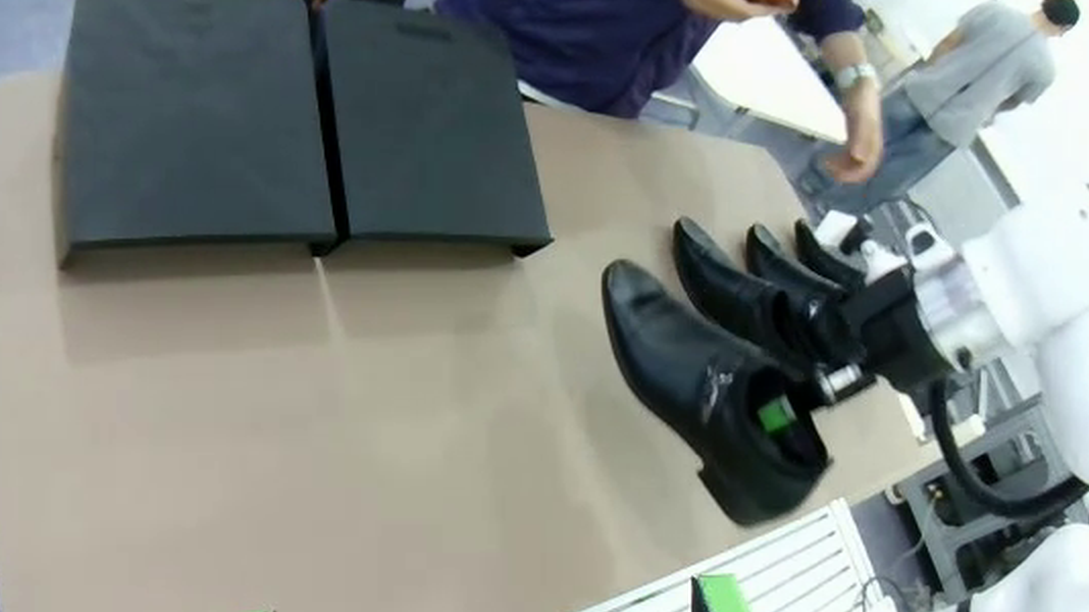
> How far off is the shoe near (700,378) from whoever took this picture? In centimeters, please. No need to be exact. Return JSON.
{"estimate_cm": 58}
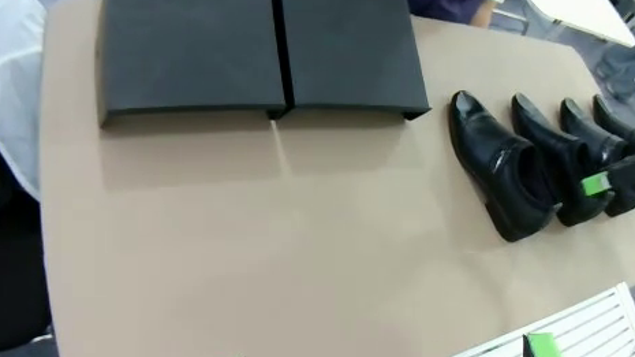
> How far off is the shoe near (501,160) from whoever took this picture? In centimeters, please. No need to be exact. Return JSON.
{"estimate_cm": 72}
